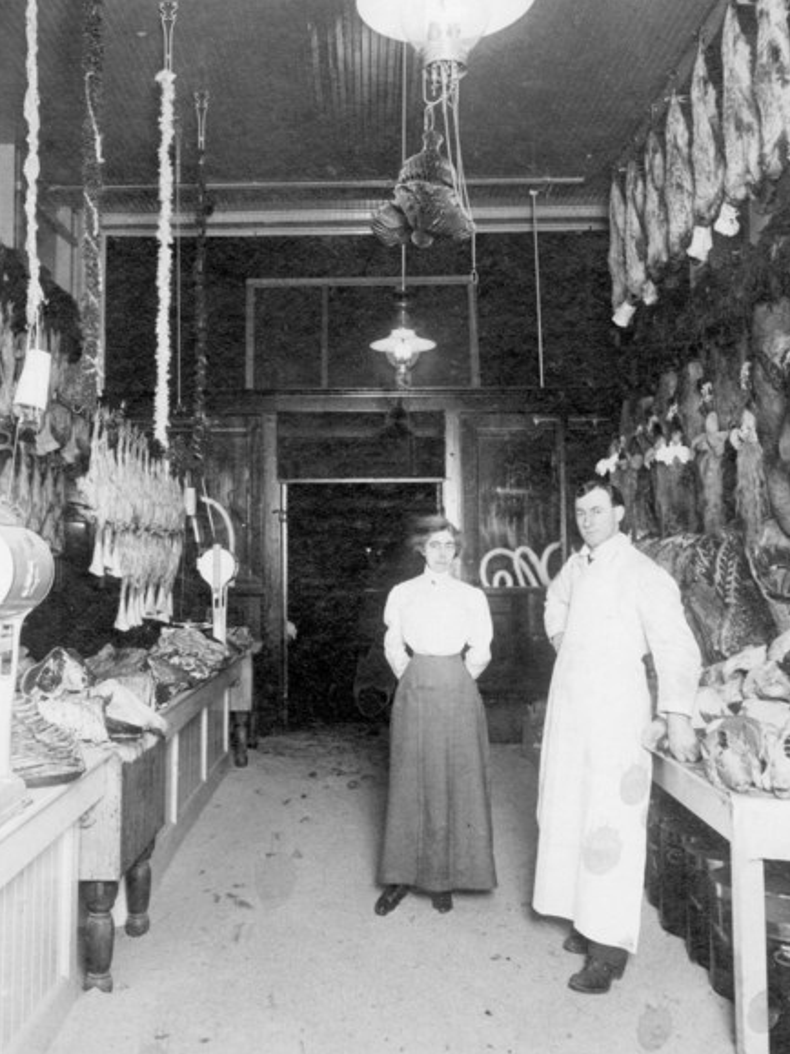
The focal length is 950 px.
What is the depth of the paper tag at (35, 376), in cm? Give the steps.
Edge pixels: (41, 348), (29, 409)
True size ≈ 25.7 cm
Size in pixels = √((41 − 29)² + (409 − 348)²) = 62 px
Distance = focal length × true size / size in pixels = 950 × 25.7 / 62 = 393.8 cm
